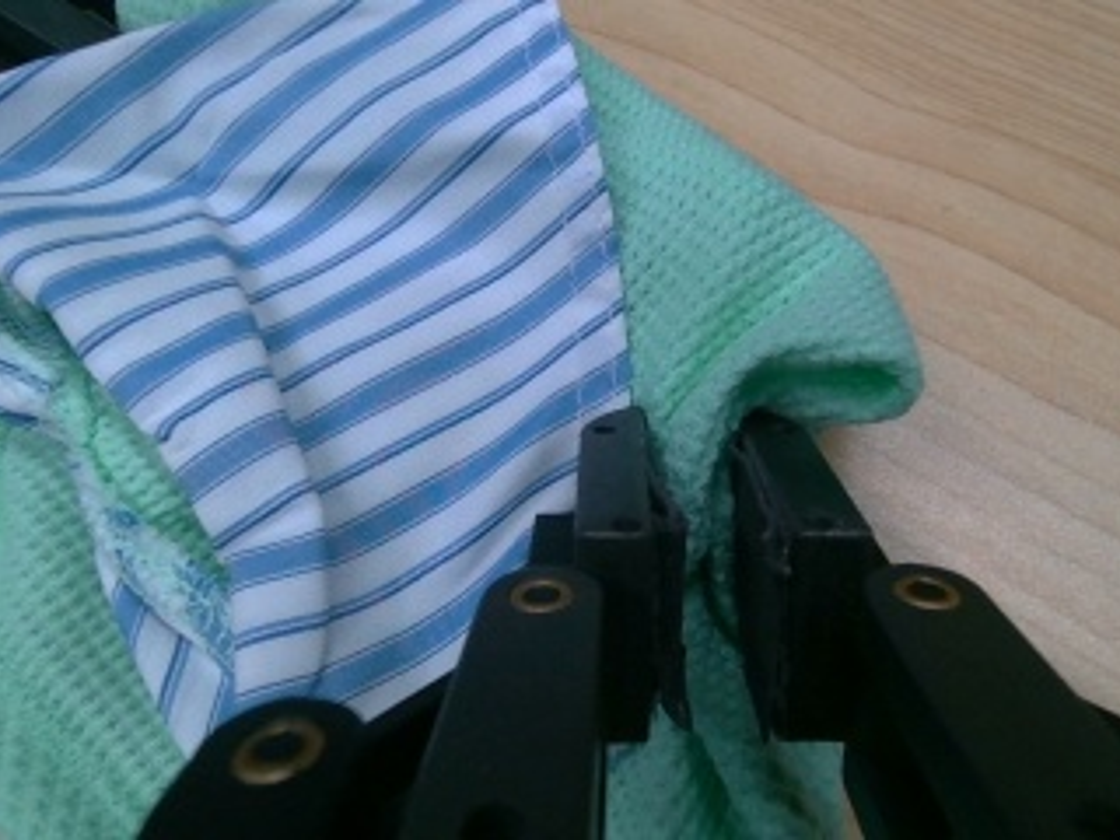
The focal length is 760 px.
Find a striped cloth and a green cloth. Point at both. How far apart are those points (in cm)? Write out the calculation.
Striped cloth: pixel (253, 218), depth ≈ 11.0 cm
Green cloth: pixel (764, 313), depth ≈ 9.4 cm
Gap in the image plane ≈ 7.3 cm
Depth gap = 11.0 - 9.4 = 1.6 cm
Distance = sqrt(gap in the image plane^2 + depth gap^2) = sqrt(7.3^2 + 1.6^2) = 7.5 cm
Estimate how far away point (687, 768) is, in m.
0.082
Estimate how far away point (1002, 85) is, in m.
0.142
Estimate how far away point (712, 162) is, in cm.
10.2
